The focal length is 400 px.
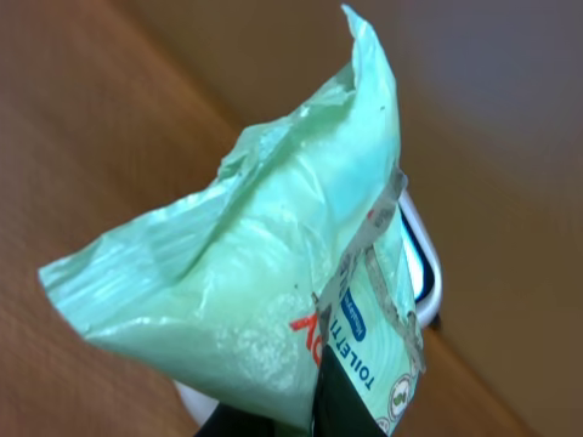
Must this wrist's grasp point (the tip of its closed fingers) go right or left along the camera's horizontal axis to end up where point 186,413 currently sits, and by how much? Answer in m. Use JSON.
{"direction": "left", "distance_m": 0.052}

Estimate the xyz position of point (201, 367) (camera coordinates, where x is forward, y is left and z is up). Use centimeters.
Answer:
(6.1, 1.4, -2.3)

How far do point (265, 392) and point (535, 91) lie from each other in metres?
0.181

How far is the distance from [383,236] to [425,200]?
0.159m

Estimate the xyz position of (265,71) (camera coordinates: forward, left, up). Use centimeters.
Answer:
(23.6, 1.6, 8.9)

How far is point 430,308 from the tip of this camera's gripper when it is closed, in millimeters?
119

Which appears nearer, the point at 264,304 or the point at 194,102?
the point at 264,304

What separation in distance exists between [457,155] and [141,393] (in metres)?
0.200

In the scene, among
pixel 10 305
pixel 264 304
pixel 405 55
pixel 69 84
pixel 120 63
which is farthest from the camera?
pixel 120 63

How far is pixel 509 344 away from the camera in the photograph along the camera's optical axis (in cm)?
28.7

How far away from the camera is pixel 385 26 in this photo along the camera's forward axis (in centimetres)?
18.7

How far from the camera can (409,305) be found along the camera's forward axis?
0.338ft

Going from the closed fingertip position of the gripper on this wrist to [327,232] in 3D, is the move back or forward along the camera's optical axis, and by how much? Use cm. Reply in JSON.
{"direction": "back", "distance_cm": 1.9}

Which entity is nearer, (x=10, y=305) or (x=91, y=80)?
(x=10, y=305)

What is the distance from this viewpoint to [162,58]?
0.263m

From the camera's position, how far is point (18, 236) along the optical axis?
177 millimetres

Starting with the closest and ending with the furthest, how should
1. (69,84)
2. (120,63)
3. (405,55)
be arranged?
(405,55), (69,84), (120,63)

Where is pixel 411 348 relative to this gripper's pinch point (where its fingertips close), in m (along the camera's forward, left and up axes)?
(0.006, -0.030, 0.001)

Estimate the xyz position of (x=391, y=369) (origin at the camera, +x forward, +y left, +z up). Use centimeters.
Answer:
(9.5, -2.4, -3.6)

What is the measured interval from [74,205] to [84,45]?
10.4cm

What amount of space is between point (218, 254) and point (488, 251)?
8.91 inches

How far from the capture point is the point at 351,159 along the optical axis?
0.265 feet

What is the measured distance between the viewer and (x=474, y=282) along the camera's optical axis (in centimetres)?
26.5

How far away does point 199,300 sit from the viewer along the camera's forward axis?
59 mm

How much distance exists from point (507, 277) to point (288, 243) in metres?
0.230

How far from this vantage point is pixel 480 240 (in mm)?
242

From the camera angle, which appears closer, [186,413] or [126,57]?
[186,413]
